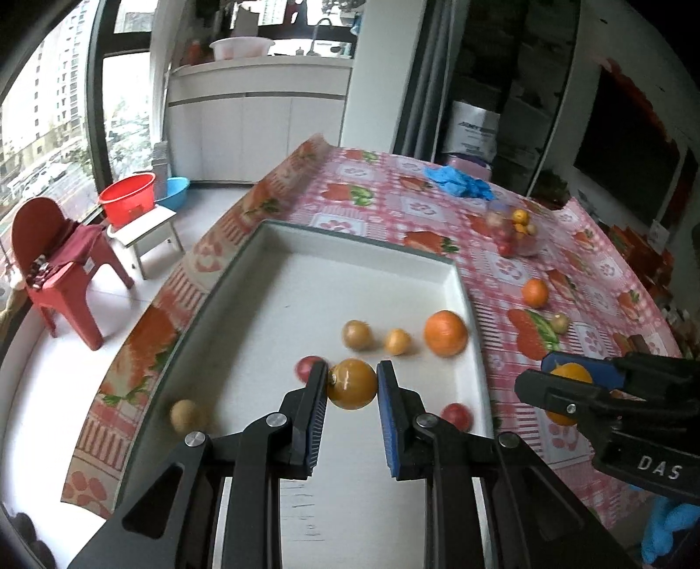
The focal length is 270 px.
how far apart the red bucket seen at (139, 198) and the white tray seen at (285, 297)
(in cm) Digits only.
126.1
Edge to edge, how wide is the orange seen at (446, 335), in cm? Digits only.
3.4
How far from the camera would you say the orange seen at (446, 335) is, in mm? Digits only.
201
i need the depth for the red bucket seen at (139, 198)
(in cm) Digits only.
91.7
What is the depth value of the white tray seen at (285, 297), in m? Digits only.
0.239
